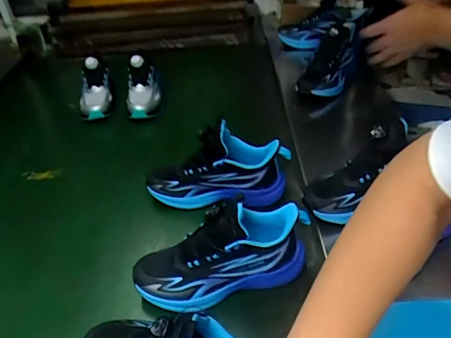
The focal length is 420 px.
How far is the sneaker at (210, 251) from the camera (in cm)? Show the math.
Opposite edges: (132, 280), (294, 230)
Actual span across the view: about 23.2 cm
Apparent span = sqrt((294 - 132)^2 + (280 - 230)^2) = 170 px
Distance = focal length * actual span / apparent span = 420 * 23.2 / 170 = 57.3 cm
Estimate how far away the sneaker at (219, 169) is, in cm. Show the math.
Opposite edges: (146, 181), (284, 178)
Actual span across the view: about 23.9 cm
Apparent span = sqrt((284 - 146)^2 + (181 - 178)^2) = 138 px
Distance = focal length * actual span / apparent span = 420 * 23.9 / 138 = 72.7 cm
